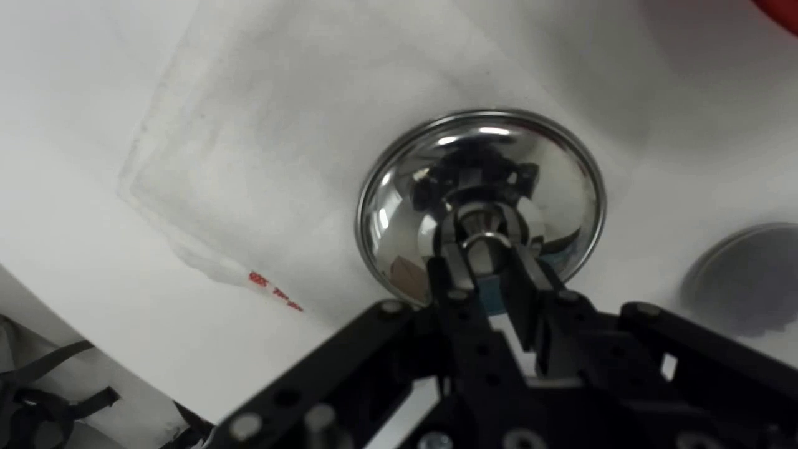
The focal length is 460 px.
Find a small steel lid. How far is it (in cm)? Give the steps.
Pixel: (483, 154)
Endpoints: (356, 223), (601, 180)
Span in the image = √((601 - 356)² + (223 - 180)²) = 249 px
Actual span ≈ 10.1 cm
Distance = focal length · actual span / span in the image = 460 · 10.1 / 249 = 18.7 cm
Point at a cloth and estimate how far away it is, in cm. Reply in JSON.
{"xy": [303, 78], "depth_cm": 17.4}
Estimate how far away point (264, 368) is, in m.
0.27
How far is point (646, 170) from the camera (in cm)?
19.9
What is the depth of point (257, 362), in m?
0.27
